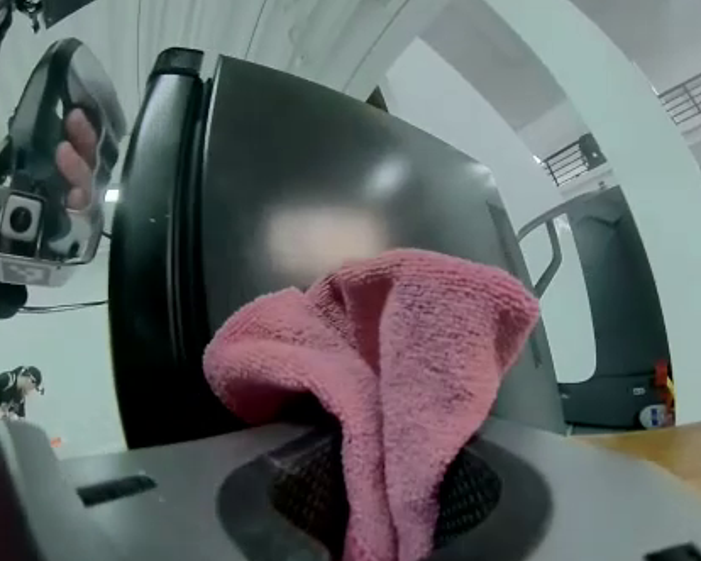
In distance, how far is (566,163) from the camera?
448.4 centimetres

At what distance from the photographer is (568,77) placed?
1.529 feet

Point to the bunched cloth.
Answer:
(390, 344)

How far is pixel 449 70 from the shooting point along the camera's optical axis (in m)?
2.278

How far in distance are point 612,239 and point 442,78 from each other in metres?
2.311

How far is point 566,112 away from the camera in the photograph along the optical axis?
3.938 meters

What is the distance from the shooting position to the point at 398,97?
1.462 m

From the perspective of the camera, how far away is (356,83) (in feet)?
5.080

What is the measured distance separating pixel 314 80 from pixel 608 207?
2.100m

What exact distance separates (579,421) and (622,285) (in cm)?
66.7

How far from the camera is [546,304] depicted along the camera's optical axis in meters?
1.045

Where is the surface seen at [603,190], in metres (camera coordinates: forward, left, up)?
(0.716, -1.025, 0.377)

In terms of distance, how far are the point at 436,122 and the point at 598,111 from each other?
1351 millimetres

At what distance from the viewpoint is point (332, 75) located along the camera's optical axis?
5.268 ft

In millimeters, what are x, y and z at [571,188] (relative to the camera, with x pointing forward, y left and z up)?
(4329, -4935, 2114)
